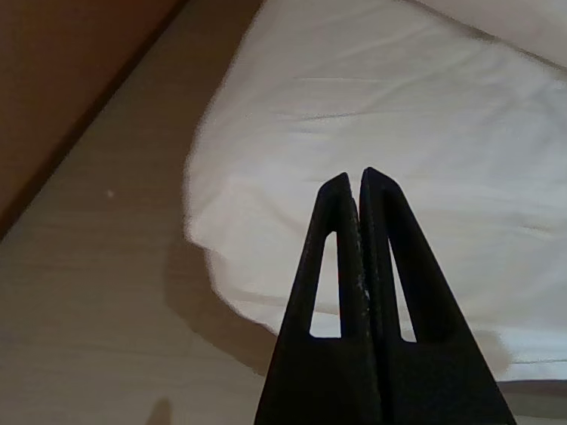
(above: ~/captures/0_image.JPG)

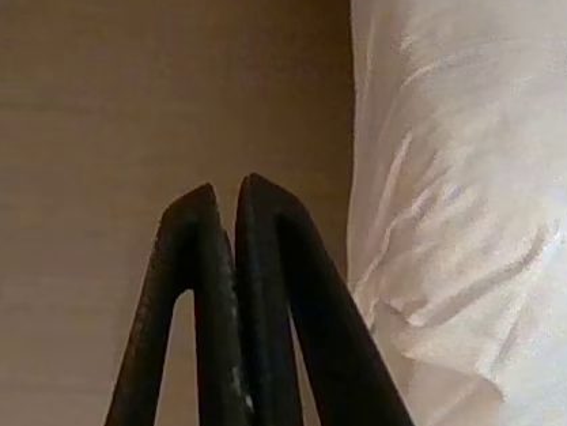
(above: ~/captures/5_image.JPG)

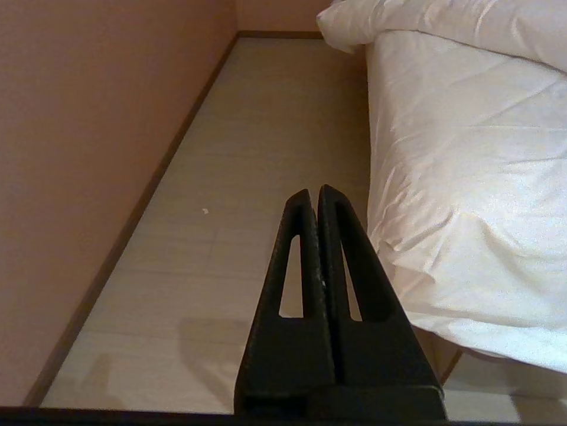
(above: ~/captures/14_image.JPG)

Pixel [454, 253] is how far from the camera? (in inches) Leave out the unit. 19.8
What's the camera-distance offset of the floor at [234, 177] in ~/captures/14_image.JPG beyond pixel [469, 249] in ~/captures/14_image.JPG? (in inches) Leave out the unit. 35.6
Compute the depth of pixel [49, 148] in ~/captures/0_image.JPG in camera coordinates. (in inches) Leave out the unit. 56.8
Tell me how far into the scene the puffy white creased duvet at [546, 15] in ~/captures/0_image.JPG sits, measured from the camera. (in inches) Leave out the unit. 21.5
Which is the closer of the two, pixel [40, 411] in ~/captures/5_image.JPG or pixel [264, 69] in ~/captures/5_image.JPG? pixel [40, 411] in ~/captures/5_image.JPG
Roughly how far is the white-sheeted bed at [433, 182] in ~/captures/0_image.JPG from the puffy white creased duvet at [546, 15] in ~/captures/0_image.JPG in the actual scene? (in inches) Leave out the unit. 10.0
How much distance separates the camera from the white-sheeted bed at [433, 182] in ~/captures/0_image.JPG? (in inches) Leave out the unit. 19.5
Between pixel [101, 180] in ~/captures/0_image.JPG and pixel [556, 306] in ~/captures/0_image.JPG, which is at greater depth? pixel [101, 180] in ~/captures/0_image.JPG
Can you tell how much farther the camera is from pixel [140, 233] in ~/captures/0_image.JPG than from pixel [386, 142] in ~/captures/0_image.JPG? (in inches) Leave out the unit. 28.6
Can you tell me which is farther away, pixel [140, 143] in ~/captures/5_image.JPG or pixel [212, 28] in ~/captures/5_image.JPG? pixel [212, 28] in ~/captures/5_image.JPG
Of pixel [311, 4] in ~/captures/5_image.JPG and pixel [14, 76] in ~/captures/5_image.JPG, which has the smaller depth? pixel [14, 76] in ~/captures/5_image.JPG
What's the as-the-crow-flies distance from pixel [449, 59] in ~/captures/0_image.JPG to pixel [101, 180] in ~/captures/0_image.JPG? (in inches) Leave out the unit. 42.2
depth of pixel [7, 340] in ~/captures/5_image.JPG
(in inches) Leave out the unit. 43.0
